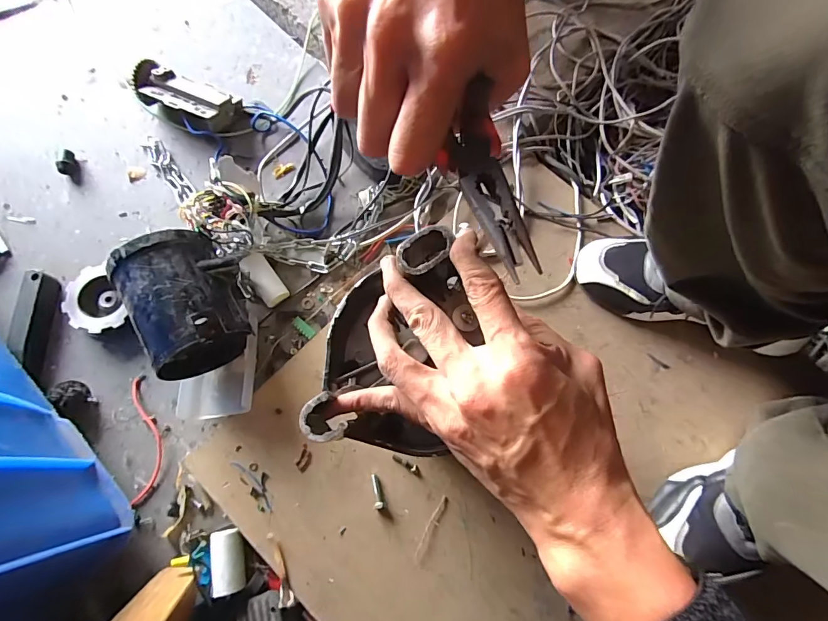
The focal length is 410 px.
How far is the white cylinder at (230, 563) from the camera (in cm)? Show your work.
Edges: (227, 528), (229, 595)
True size: about 7.0 cm
Size in the image = sqrt((229 - 227)^2 + (595 - 528)^2) = 67 px
Distance = focal length * true size / size in the image = 410 * 7.0 / 67 = 42.8 cm
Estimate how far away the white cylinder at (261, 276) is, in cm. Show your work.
Edges: (246, 256), (279, 303)
True size: about 7.5 cm
Size in the image = sqrt((279 - 246)^2 + (303 - 256)^2) = 57 px
Distance = focal length * true size / size in the image = 410 * 7.5 / 57 = 53.9 cm
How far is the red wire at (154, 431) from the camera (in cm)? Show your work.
Edges: (141, 375), (141, 506)
True size: about 15.2 cm
Size in the image = 506 - 375 = 131 px
Distance = focal length * true size / size in the image = 410 * 15.2 / 131 = 47.6 cm
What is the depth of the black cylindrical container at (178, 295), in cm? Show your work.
Edges: (150, 232), (217, 369)
True size: about 17.1 cm
Size in the image = sqrt((217 - 150)^2 + (369 - 232)^2) = 153 px
Distance = focal length * true size / size in the image = 410 * 17.1 / 153 = 45.8 cm
